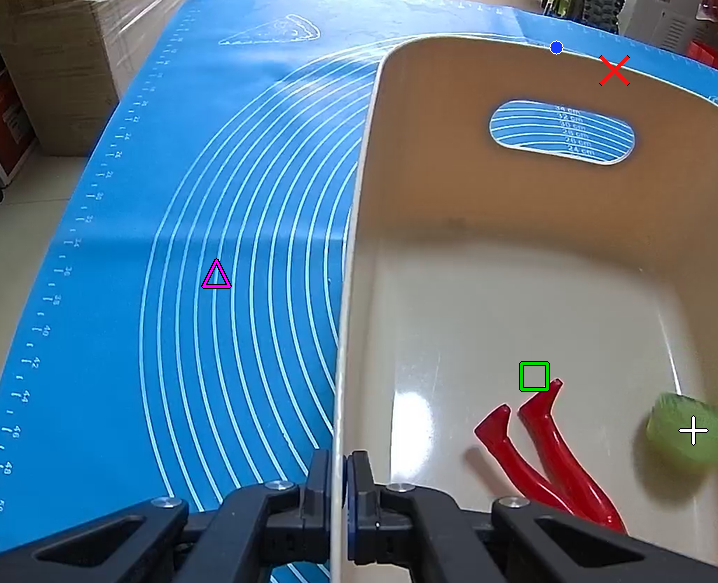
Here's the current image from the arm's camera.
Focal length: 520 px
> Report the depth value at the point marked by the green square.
249mm.
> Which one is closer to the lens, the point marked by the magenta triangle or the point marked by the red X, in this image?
The point marked by the red X.
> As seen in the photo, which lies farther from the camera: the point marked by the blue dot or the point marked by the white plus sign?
The point marked by the blue dot.
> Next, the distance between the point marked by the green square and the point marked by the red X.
159mm.
